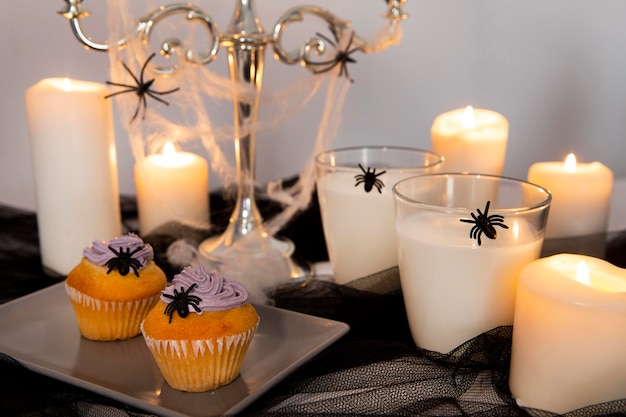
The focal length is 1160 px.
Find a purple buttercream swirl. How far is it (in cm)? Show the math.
Location: (208, 289)
Edges: (172, 281), (247, 297)
Span in the image = sqrt((247 - 172)^2 + (297 - 281)^2) = 77 px
Physical span ≈ 4.4 cm
Depth = focal length * physical span / span in the image = 1160 * 4.4 / 77 = 66.3 cm
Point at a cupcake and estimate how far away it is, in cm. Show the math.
Location: (200, 330)
Edges: (186, 390), (214, 272)
Span in the image = sqrt((214 - 186)^2 + (390 - 272)^2) = 121 px
Physical span ≈ 7.0 cm
Depth = focal length * physical span / span in the image = 1160 * 7.0 / 121 = 67.1 cm
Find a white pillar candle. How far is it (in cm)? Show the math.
Location: (73, 168)
Edges: (69, 80), (75, 264)
Span in the image = sqrt((75 - 69)^2 + (264 - 80)^2) = 184 px
Physical span ≈ 13.6 cm
Depth = focal length * physical span / span in the image = 1160 * 13.6 / 184 = 85.7 cm
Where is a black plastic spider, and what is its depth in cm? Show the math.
Location: (141, 89)
Edges: (107, 81), (168, 105)
Span in the image = sqrt((168 - 107)^2 + (105 - 81)^2) = 66 px
Physical span ≈ 4.6 cm
Depth = focal length * physical span / span in the image = 1160 * 4.6 / 66 = 80.8 cm
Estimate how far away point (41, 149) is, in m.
0.85
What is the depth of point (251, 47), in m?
0.83
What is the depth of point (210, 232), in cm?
93.0
